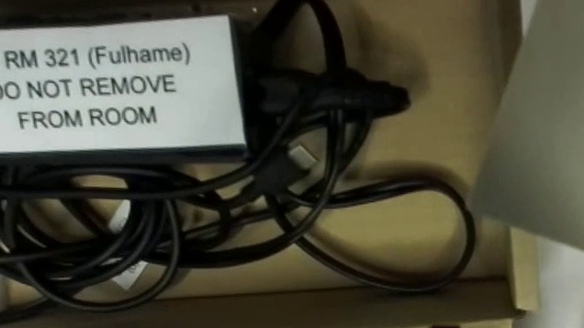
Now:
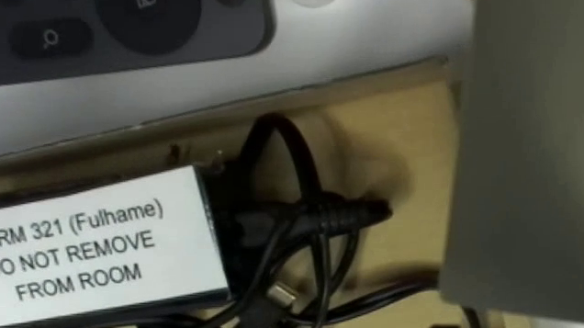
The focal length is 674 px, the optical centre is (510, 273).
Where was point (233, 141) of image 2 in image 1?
[255, 12]
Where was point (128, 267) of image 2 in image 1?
[143, 110]
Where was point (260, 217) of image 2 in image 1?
[285, 82]
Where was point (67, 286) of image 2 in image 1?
[75, 120]
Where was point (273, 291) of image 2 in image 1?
[295, 152]
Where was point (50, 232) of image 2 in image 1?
[66, 62]
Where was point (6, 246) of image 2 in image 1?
[15, 69]
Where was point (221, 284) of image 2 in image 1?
[239, 140]
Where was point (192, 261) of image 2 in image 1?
[213, 112]
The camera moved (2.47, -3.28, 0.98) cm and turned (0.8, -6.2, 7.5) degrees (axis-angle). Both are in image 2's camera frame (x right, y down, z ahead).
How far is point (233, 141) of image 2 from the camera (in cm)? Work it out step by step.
Same point in image 1: (255, 12)
Lens distortion: small
With the camera's turn undone = (255, 12) rotated by (-0.8, 6.2, -7.5) degrees = (307, 61)
Disparity in y = 61 − 141 = -80 px
Pixels from centre = 61 − 273 = -212 px
Depth = (focal length × move down − pixels from centre × move ahead) ÷ disparity = (674 × (-3.28) − (-212) × 0.98) ÷ (-80) = (-2210.72 − (-207.76)) ÷ (-80) = -2002.96 ÷ (-80) = 25.0 cm
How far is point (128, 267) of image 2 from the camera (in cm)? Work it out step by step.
Same point in image 1: (143, 110)
Lens distortion: small
With the camera's turn undone = (143, 110) rotated by (-0.8, 6.2, -7.5) degrees = (217, 170)
Disparity in y = 170 − 267 = -97 px
Pixels from centre = 170 − 273 = -103 px
Depth = (focal length × move down − pixels from centre × move ahead) ÷ disparity = (674 × (-3.28) − (-103) × 0.98) ÷ (-97) = (-2210.72 − (-100.94)) ÷ (-97) = -2109.78 ÷ (-97) = 21.8 cm
